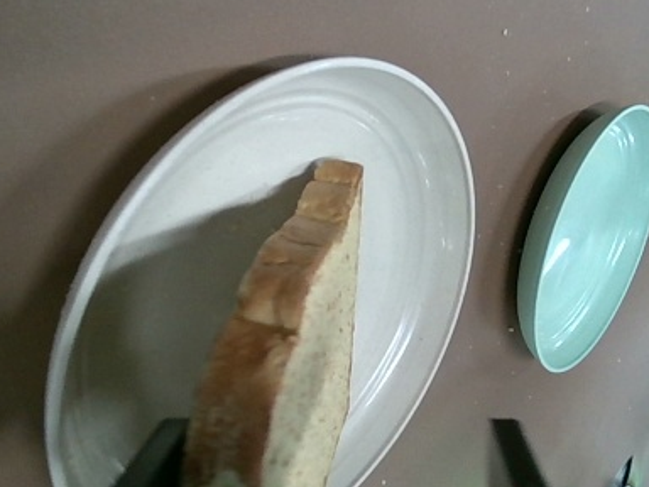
The distance separating the beige plate at (404, 190) and the mint-green plate at (590, 240) is roughly 267 mm.
Between the beige plate at (404, 190) and the mint-green plate at (590, 240), the one closer to the camera is the beige plate.
In camera coordinates, the spot at (469, 396) has a depth of 438 mm.
The spot at (92, 247) has a depth from the camera of 184 mm.
